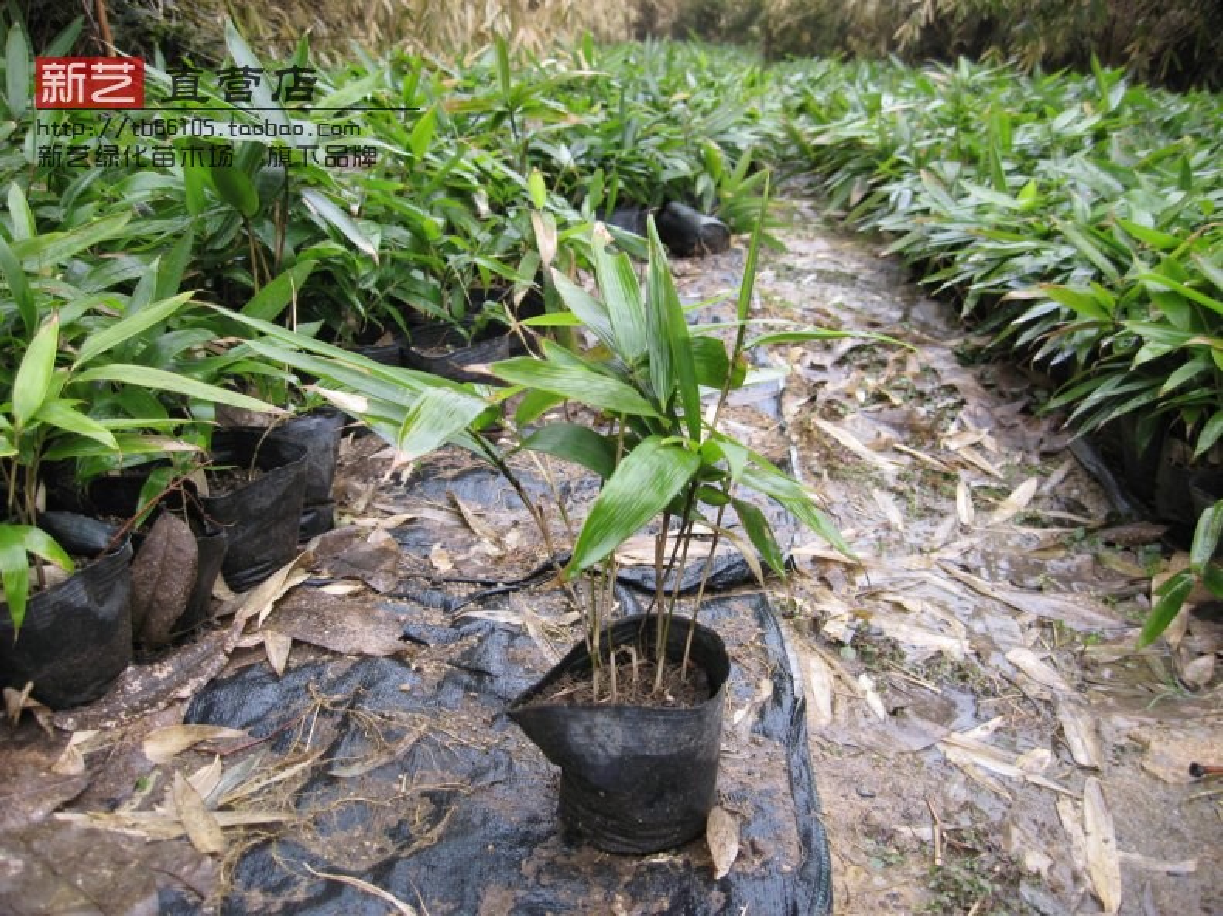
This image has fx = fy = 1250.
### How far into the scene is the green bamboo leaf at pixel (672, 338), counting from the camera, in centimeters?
73.1 centimeters

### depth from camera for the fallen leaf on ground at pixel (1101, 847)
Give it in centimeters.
88.1 centimeters

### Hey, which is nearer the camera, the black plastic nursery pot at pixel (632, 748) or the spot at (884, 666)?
the black plastic nursery pot at pixel (632, 748)

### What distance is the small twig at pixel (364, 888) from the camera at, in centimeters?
79.4 centimeters

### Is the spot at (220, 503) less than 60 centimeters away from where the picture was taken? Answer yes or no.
no

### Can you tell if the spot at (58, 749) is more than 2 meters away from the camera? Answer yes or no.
no

